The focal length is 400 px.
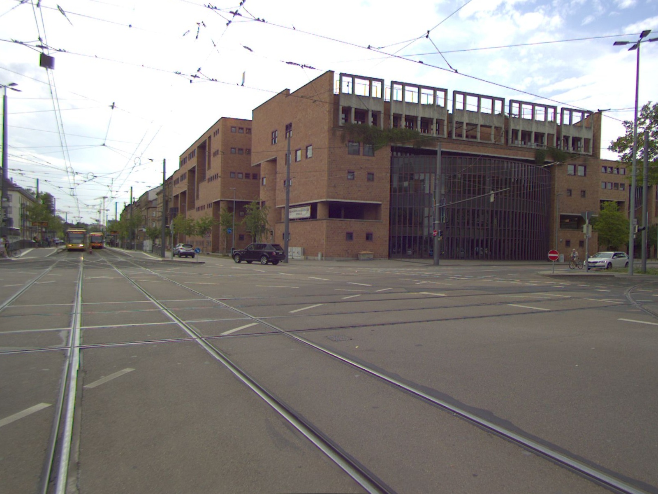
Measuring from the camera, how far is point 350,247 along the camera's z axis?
1807 inches

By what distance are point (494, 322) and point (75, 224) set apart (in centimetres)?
6557

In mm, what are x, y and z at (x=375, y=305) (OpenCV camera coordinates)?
(1180, 1435, 10367)

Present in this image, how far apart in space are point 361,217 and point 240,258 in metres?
16.8

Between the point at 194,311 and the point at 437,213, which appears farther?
the point at 437,213

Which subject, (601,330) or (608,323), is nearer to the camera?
(601,330)

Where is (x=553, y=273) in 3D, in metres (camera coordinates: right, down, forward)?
(12.91, 1.47, 23.41)

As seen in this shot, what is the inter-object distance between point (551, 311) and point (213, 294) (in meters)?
9.01

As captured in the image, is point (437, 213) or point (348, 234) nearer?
point (437, 213)

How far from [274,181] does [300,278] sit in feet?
128

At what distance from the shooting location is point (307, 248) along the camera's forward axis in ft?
156

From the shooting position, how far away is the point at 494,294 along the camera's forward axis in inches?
515

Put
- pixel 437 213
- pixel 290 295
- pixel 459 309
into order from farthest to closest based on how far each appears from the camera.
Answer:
1. pixel 437 213
2. pixel 290 295
3. pixel 459 309

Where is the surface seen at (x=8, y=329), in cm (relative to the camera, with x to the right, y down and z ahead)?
(-537, 133, 672)

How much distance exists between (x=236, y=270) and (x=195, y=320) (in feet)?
44.9

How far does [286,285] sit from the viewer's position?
14.4 metres

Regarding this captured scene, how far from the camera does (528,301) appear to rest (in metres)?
11.8

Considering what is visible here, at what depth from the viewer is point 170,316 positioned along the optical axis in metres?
8.26

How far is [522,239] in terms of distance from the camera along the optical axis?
5053cm

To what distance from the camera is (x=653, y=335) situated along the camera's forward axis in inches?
287

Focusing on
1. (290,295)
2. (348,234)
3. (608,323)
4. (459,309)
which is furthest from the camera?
(348,234)

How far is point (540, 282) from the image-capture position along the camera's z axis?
59.4 ft

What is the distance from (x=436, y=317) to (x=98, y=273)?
605 inches
